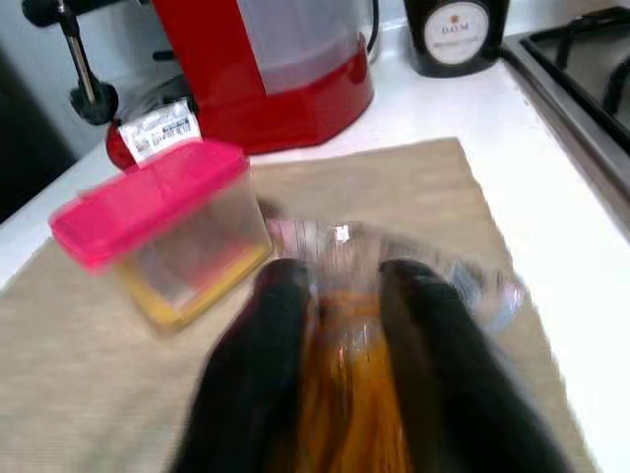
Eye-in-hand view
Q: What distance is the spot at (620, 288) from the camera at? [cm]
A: Approximately 17.1cm.
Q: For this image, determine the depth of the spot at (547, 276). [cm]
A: Approximately 18.5cm.
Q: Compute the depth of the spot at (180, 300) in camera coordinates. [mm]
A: Approximately 196mm.
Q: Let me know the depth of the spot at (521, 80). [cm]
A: Approximately 35.0cm.
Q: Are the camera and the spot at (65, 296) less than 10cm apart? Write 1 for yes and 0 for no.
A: 0
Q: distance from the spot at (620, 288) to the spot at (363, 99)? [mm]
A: Approximately 261mm.
